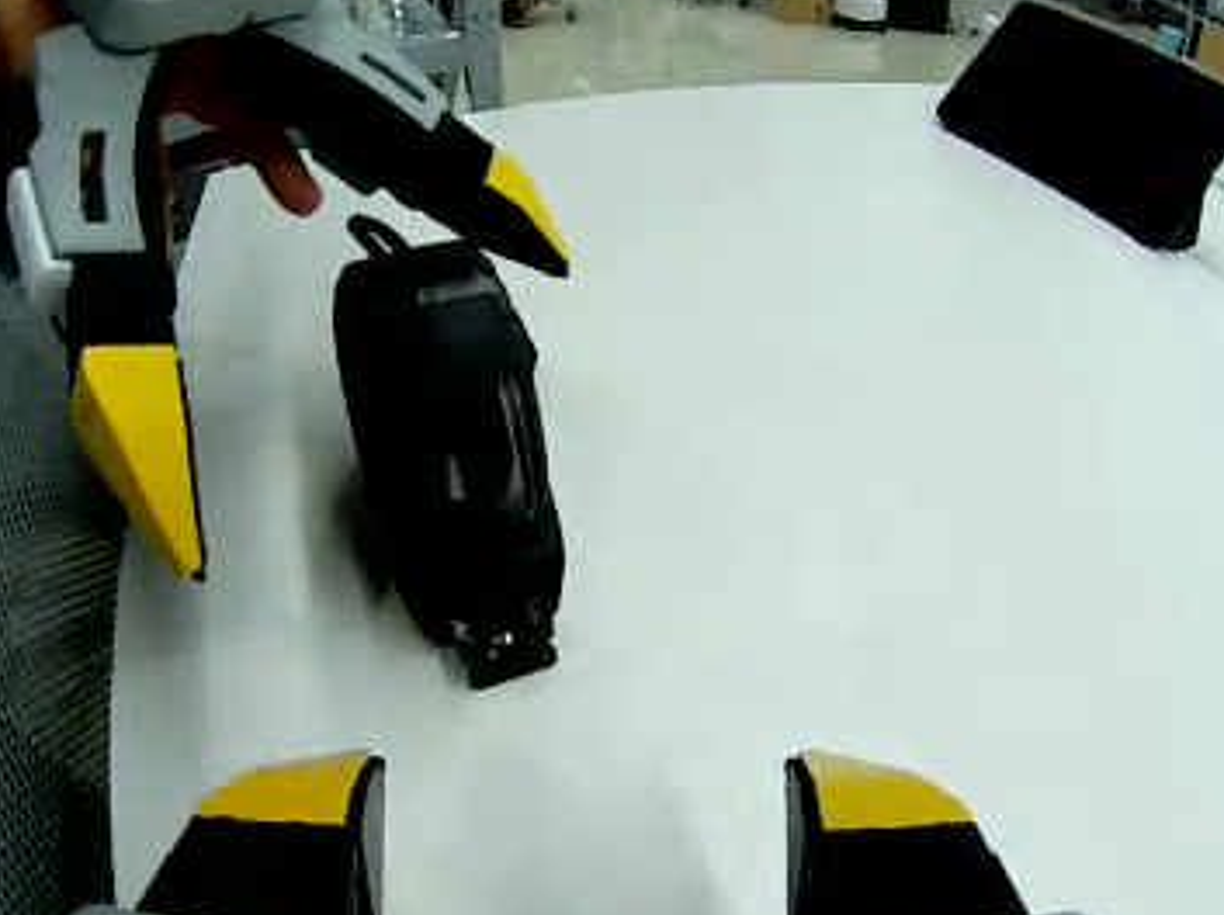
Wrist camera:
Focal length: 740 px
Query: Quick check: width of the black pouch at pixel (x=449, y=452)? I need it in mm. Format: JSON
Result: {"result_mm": 48}
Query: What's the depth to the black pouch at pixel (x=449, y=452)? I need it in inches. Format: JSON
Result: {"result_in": 6.6}
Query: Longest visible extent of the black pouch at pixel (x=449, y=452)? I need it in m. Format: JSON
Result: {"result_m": 0.112}
